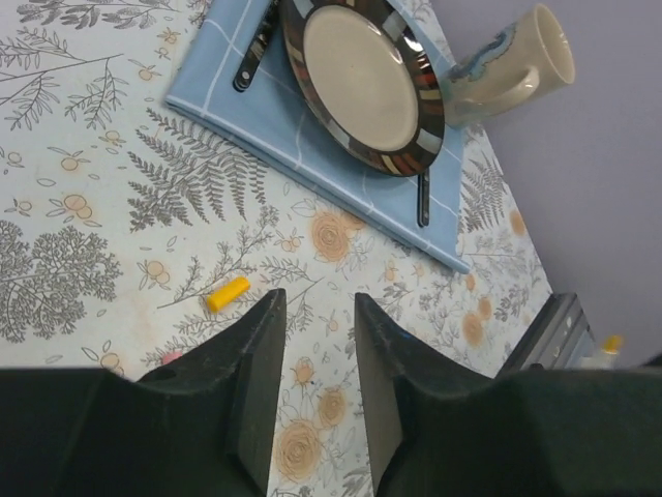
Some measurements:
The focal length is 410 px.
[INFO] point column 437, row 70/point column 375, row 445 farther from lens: Point column 437, row 70.
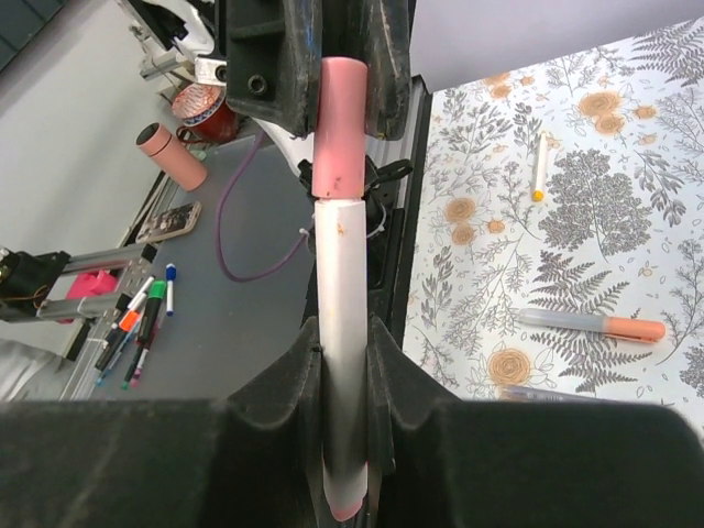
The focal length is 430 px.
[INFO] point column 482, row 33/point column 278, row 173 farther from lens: Point column 278, row 173.
